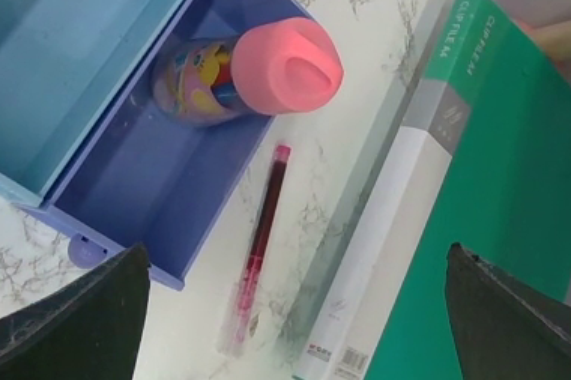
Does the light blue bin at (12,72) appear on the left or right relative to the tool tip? Going by the photo, left.
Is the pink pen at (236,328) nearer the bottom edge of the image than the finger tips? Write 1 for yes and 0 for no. 1.
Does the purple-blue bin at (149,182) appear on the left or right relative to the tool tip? Going by the photo, left.
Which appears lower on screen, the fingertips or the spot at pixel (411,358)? In the photo, the spot at pixel (411,358) appears lower than the fingertips.
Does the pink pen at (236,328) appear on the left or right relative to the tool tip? Going by the photo, left.
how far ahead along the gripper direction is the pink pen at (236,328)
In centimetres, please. 9.3 cm ahead.
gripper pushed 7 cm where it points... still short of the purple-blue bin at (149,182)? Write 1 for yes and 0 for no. 1
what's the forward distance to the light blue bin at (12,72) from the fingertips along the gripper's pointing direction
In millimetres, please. 161 mm along the approach axis.
